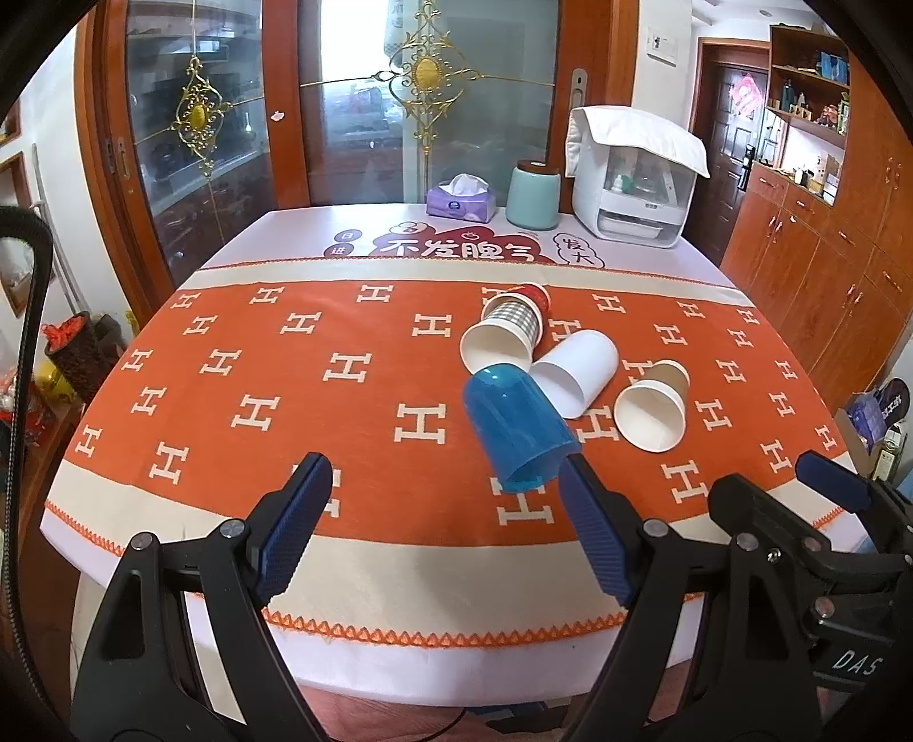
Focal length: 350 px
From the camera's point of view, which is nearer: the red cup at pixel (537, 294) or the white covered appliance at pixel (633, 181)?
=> The red cup.
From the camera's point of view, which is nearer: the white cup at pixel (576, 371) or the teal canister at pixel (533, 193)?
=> The white cup.
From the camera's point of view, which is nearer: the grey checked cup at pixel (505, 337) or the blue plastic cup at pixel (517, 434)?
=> The blue plastic cup.
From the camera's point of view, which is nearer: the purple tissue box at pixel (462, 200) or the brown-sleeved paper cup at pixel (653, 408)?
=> The brown-sleeved paper cup.
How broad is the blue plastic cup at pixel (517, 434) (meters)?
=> 0.064 meters.
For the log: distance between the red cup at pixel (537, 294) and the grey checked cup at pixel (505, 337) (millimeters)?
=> 93 millimeters.
